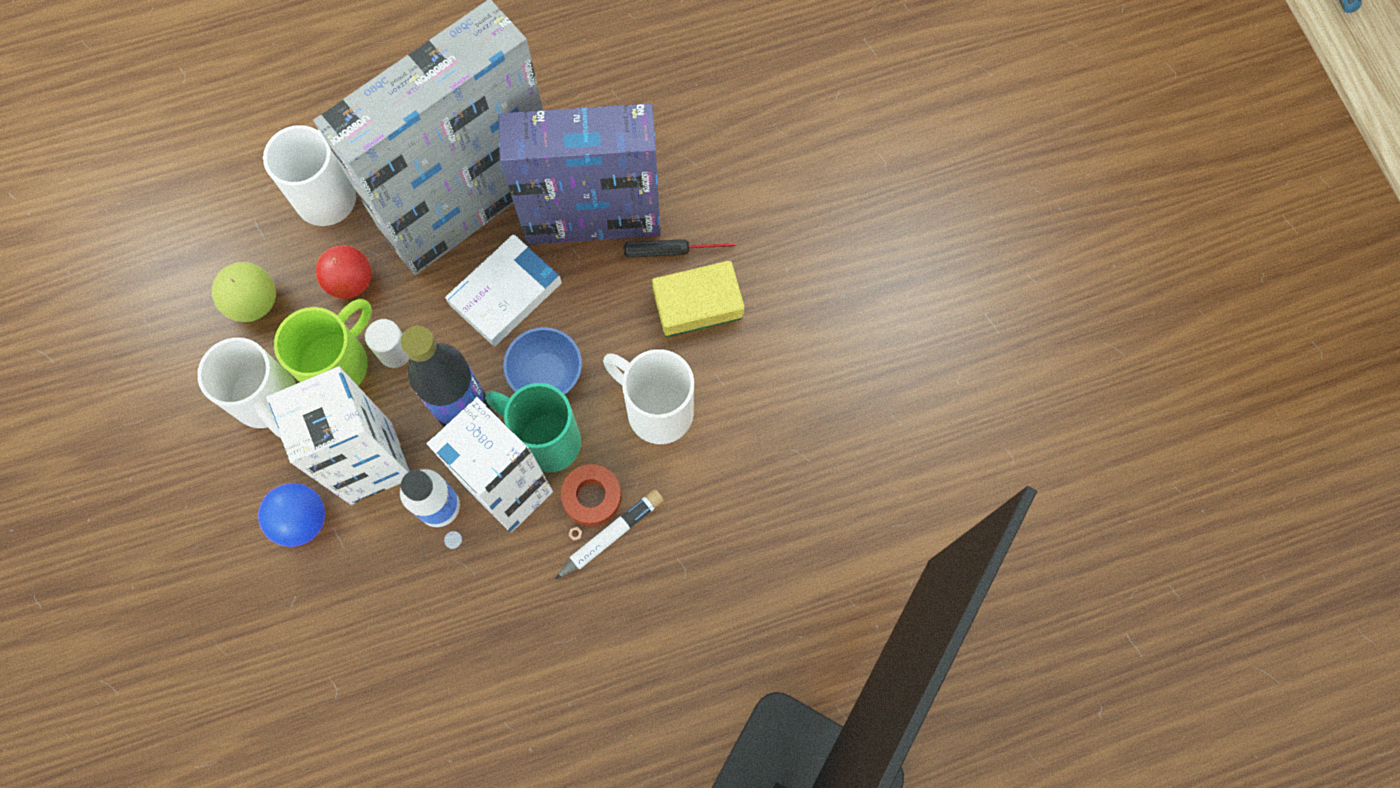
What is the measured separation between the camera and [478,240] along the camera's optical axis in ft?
4.471

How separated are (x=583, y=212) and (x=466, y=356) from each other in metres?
0.212

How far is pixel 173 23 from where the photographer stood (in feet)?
4.735

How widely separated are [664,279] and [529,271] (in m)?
0.156

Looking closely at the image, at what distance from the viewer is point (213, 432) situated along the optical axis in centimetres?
129.3

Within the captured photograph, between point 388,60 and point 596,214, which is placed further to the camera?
point 388,60

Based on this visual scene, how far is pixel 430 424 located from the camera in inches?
51.11

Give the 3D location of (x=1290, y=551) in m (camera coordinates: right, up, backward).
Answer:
(0.645, -0.172, -1.265)

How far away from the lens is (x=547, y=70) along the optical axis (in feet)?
4.688

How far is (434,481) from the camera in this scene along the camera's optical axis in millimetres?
1185

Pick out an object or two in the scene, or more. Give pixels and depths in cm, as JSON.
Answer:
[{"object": "bottle", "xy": [429, 497], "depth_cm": 117.8}, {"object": "mug", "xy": [302, 163], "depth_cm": 135.2}]

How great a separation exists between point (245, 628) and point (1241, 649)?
3.482 feet

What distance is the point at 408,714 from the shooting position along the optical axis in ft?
3.964

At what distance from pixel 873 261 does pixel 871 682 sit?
1.656 feet

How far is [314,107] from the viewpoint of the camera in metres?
1.411

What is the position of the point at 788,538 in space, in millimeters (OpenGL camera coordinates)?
(97, -158, -1265)

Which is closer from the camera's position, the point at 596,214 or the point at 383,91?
the point at 383,91
